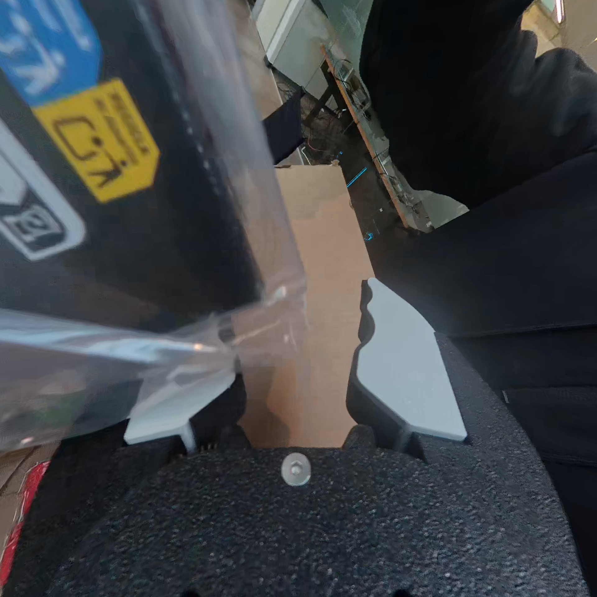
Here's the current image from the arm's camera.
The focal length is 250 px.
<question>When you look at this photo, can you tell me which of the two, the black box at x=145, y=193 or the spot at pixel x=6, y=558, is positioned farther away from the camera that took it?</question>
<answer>The spot at pixel x=6, y=558.</answer>
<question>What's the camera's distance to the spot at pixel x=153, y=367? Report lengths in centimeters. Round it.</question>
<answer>Around 6 cm.</answer>
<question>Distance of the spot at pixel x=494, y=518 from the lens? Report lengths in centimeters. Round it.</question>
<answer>Around 5 cm.</answer>
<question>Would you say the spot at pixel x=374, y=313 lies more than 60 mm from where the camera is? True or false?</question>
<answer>True.</answer>
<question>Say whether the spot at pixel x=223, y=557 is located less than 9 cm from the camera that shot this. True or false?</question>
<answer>True.</answer>
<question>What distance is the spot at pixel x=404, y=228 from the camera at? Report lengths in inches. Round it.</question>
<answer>Around 110 in.</answer>
